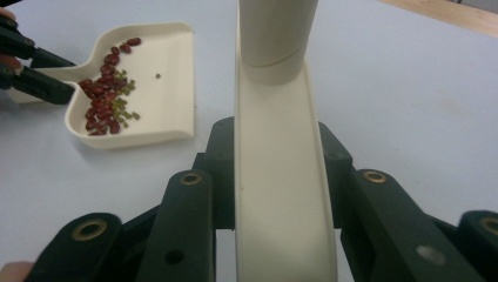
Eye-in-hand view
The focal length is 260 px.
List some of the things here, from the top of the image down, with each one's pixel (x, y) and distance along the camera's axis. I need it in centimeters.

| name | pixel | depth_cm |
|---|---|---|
| red kidney bean | [135, 41] | 30.5 |
| red kidney bean | [106, 68] | 27.6 |
| red kidney bean | [107, 79] | 26.6 |
| red kidney bean | [98, 91] | 25.1 |
| red kidney bean | [101, 114] | 23.4 |
| red kidney bean | [91, 122] | 23.0 |
| red kidney bean | [102, 123] | 22.8 |
| red kidney bean | [114, 126] | 22.8 |

